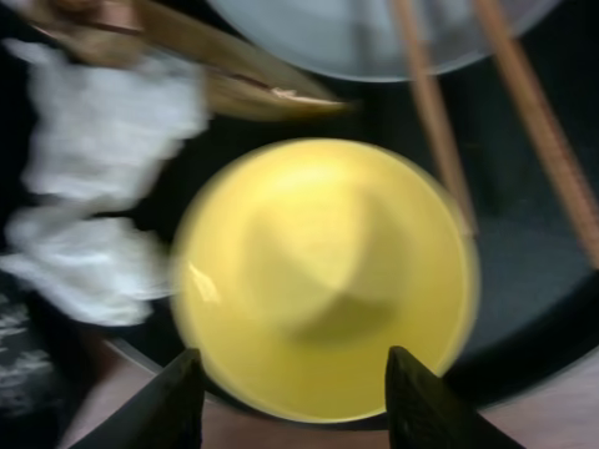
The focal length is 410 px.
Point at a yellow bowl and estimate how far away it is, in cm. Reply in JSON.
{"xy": [328, 261], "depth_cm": 20.8}
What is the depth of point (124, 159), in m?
0.174
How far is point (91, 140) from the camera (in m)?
0.173
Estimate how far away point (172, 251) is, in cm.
21.7
